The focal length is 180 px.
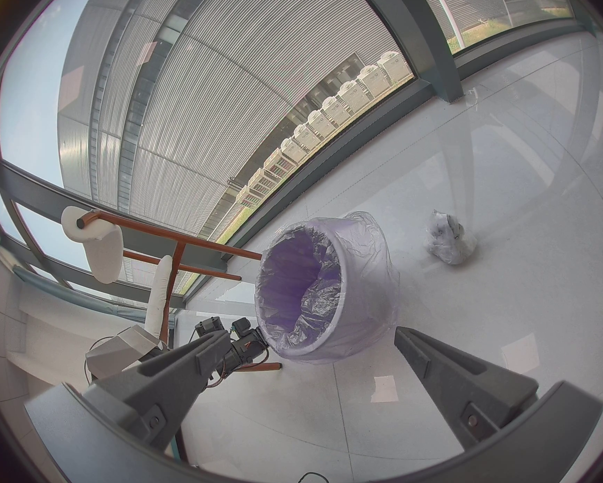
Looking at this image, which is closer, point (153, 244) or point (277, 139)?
point (277, 139)

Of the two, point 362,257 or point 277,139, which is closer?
point 362,257

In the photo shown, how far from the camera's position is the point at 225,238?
109.2cm

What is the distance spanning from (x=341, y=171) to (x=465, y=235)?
0.45 m

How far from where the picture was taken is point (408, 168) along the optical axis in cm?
41.4

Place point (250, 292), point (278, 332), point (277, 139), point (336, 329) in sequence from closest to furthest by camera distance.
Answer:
point (336, 329) → point (278, 332) → point (277, 139) → point (250, 292)

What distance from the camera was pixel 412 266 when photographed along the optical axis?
1.190ft

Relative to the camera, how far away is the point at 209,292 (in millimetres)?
1308

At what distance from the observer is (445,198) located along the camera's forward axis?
32.8 centimetres

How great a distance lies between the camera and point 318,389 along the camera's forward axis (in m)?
0.42

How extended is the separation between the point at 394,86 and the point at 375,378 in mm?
838

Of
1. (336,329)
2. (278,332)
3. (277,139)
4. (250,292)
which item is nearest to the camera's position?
(336,329)

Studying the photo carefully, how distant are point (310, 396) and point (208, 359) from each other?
1.803 feet

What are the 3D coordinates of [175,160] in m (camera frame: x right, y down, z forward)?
(-0.516, -0.325, 0.614)

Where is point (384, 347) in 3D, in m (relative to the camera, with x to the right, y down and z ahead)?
(0.185, 0.239, 0.345)

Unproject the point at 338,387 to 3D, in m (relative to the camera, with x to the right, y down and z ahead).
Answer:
(0.092, 0.384, 0.386)

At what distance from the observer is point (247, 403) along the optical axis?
2.045 ft

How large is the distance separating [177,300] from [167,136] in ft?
6.55

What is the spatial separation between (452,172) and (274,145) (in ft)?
1.91

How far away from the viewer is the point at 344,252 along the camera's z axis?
9.24 inches

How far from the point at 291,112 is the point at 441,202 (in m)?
0.52

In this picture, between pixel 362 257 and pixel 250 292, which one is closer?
pixel 362 257

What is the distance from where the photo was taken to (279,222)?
80.9 centimetres
